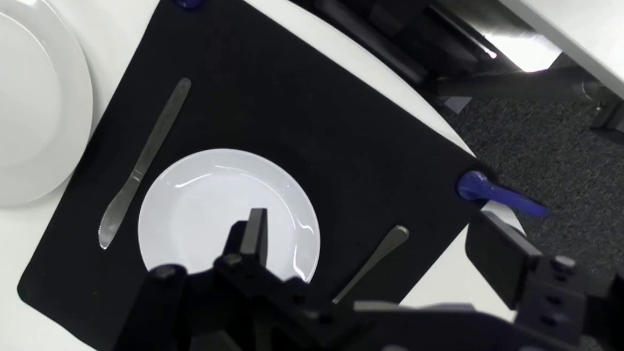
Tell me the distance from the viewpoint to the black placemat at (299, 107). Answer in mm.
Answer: 361
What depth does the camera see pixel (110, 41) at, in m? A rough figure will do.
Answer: 0.36
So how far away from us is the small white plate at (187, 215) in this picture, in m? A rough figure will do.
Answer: 0.38
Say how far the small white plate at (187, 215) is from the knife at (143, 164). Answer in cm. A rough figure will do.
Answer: 7
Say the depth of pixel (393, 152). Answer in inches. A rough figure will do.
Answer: 14
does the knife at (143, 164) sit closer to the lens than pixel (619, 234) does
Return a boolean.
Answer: true
